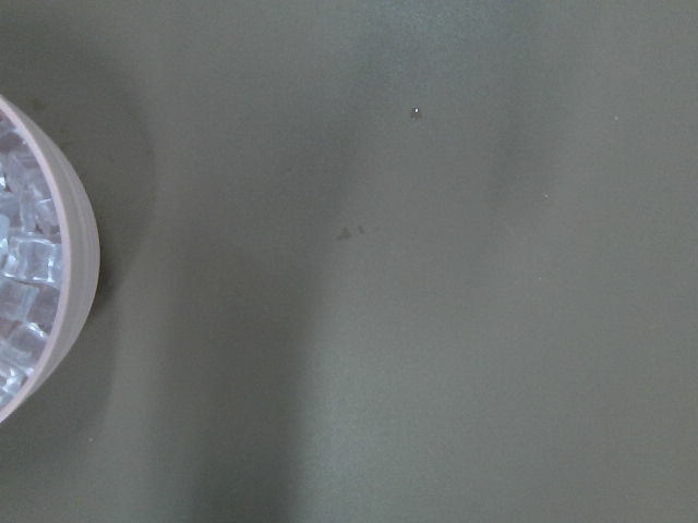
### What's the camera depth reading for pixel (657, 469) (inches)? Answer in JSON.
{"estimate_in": 13.1}

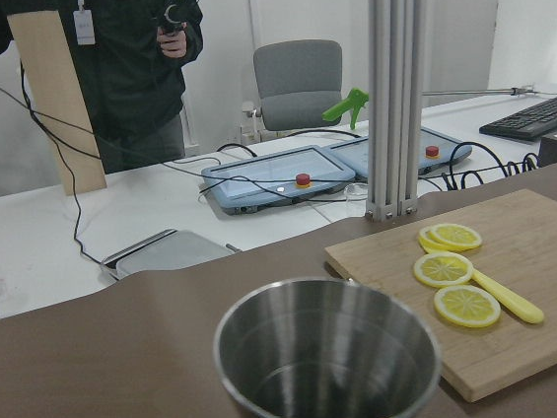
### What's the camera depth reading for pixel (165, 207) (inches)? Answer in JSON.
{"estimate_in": 38.2}

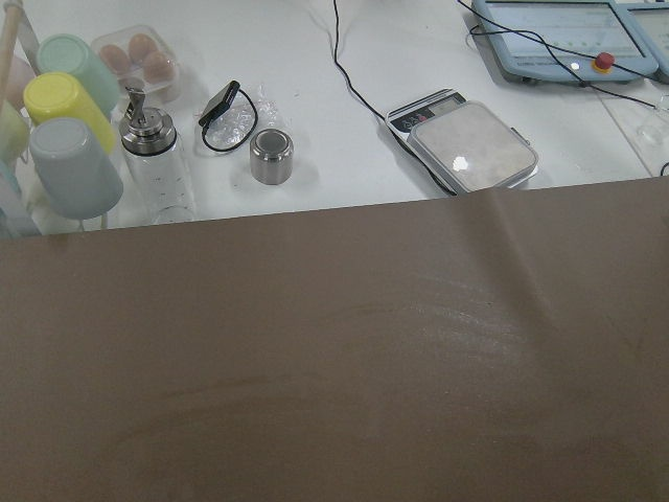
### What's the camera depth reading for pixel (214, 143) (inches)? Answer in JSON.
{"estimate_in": 26.8}

